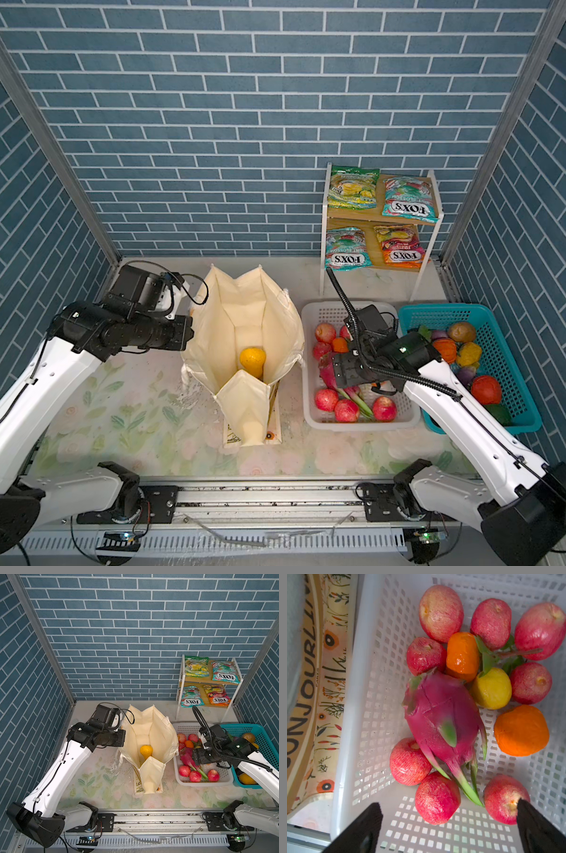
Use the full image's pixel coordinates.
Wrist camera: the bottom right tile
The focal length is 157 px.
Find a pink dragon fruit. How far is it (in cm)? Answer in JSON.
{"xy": [441, 714], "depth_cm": 16.4}
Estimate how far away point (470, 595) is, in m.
0.215
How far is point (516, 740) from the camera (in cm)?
19.0
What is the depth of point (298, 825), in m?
0.286
